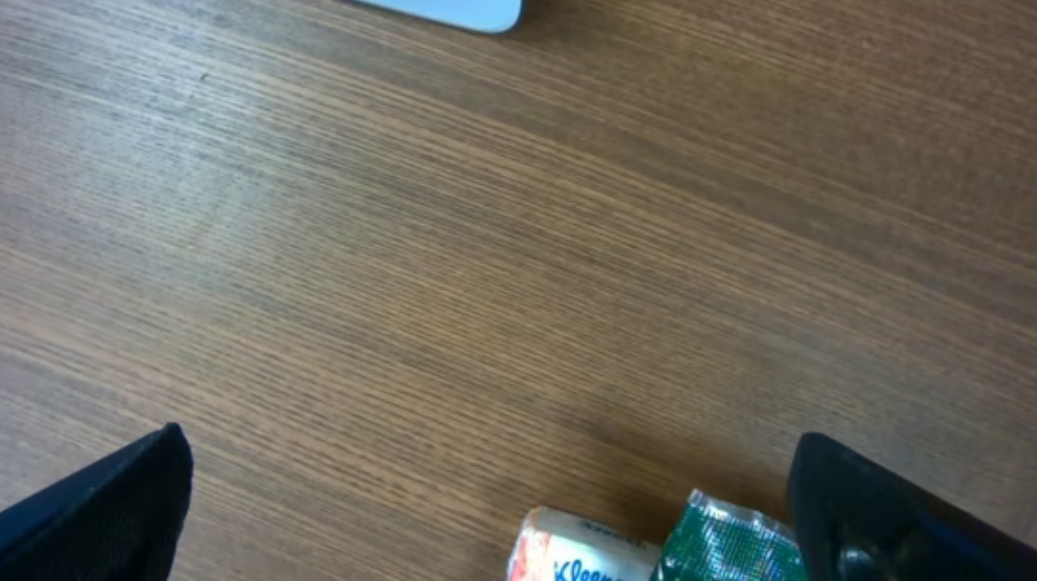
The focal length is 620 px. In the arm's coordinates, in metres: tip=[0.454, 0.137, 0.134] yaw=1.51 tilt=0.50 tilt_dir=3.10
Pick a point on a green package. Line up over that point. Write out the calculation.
Green package: at (728, 545)
Where the gripper would land: (495, 354)
Offset right in the image ≈ 0.069 m
Offset up in the image ≈ -0.049 m
Image right, in the arm's axes = (cos(yaw), sin(yaw)) = (cos(1.51), sin(1.51)) = (0.061, 0.998)
Image up, in the arm's axes = (-sin(yaw), cos(yaw)) = (-0.998, 0.061)
Move = offset right × image right + offset up × image up = 0.069 × (0.061, 0.998) + (-0.049) × (-0.998, 0.061) = (0.053, 0.066) m
Target = tip + move = (0.454, 0.137) + (0.053, 0.066) = (0.507, 0.203) m
Length of the move = √(0.053² + 0.066²) = 0.085 m
Already lined up (within 0.02 m)? 0.085 ≥ 0.02, so no
